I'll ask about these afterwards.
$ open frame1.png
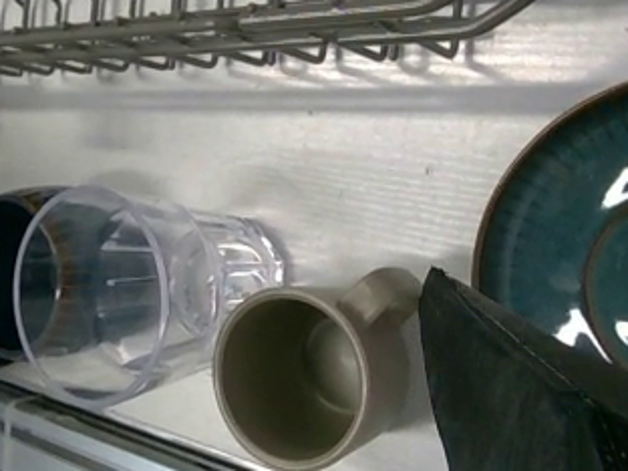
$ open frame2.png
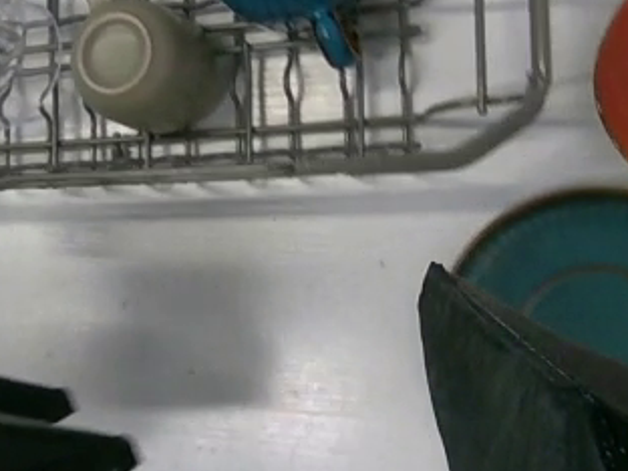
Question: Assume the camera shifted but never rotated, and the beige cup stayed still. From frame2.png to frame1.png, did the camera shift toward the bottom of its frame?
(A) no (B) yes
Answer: (A)

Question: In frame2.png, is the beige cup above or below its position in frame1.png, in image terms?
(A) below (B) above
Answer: (B)

